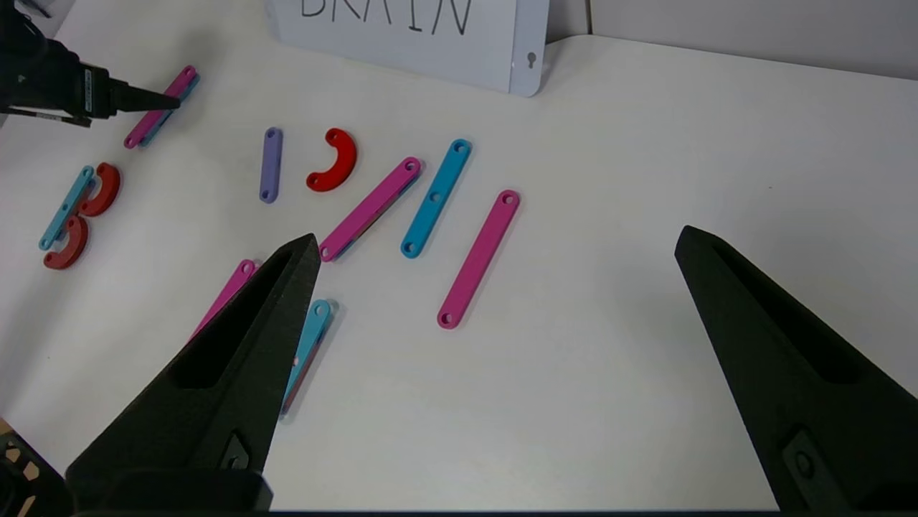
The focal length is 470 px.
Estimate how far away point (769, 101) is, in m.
0.357
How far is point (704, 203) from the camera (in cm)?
35.4
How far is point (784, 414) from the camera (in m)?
0.093
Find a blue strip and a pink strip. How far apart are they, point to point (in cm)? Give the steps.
Blue strip: pixel (460, 148), depth ≈ 43.5 cm
Pink strip: pixel (505, 207), depth ≈ 39.7 cm
Offset across the image ≈ 7.0 cm
Depth offset = 43.5 - 39.7 = 3.8 cm
Total distance = √(offset across the image² + depth offset²) = √(7.0² + 3.8²) = 8.0 cm
